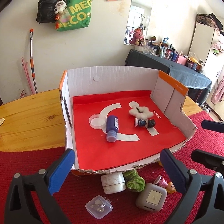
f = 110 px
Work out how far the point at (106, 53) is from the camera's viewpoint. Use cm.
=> 111.9 cm.
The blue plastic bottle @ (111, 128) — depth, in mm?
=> 209 mm.
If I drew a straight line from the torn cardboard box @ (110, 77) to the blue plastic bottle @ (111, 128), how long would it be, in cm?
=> 14.6 cm.
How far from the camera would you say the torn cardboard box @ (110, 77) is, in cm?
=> 28.0 cm.
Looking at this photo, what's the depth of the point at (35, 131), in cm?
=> 21.8 cm.
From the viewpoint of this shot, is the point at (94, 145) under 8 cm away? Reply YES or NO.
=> NO.
